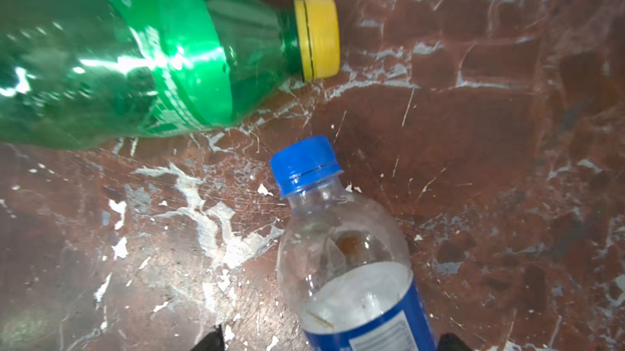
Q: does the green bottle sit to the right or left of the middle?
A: left
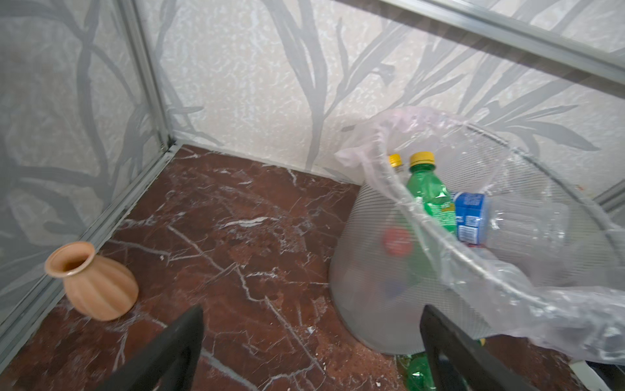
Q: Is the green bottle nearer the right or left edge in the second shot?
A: right
